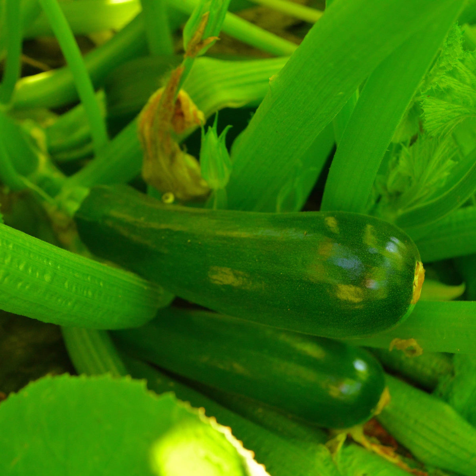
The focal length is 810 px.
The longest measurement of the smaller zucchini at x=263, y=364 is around 6.4 in.
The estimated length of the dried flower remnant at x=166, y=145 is 3.1 in.
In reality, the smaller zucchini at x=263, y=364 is 1.7 in wide.
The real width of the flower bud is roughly 0.6 in.
